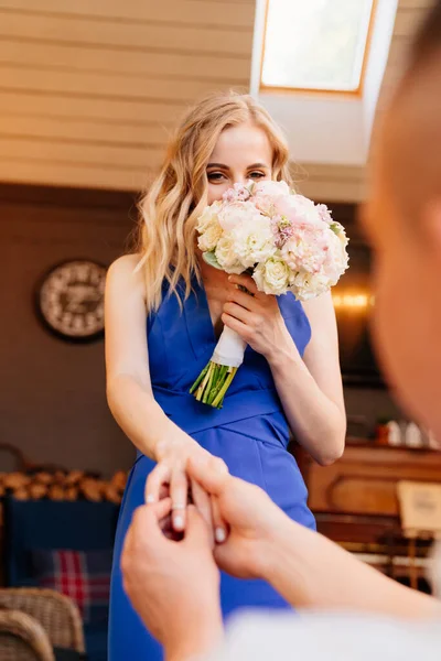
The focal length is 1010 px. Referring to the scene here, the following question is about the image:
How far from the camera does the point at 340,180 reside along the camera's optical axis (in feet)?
25.6

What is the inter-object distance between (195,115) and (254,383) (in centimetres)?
66

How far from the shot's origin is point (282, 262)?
84.5 inches

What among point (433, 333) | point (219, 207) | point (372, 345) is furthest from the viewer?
point (372, 345)

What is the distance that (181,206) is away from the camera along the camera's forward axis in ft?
7.66

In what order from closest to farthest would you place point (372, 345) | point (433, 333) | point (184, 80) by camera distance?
point (433, 333) → point (184, 80) → point (372, 345)

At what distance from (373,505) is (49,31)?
374 centimetres

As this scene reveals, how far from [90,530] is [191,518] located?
19.3 ft

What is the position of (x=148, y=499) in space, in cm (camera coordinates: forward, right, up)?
(128, -9, -21)

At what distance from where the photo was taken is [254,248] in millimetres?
2148

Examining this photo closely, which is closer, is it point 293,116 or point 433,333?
point 433,333

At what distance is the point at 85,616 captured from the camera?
20.0ft

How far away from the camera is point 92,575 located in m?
6.23

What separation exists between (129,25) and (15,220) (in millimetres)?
2336

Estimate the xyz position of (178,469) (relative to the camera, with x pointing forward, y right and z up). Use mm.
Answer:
(1344, -56, -185)

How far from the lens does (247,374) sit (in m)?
2.23

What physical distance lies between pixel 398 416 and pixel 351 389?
440mm

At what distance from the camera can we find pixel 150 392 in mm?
2113

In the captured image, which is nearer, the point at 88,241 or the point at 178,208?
the point at 178,208

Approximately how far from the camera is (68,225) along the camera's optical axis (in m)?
8.32

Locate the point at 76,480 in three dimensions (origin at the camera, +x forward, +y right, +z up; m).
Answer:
(7.71, -1.10, -1.15)

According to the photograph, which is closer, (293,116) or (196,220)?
(196,220)

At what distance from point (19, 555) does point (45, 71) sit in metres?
3.21
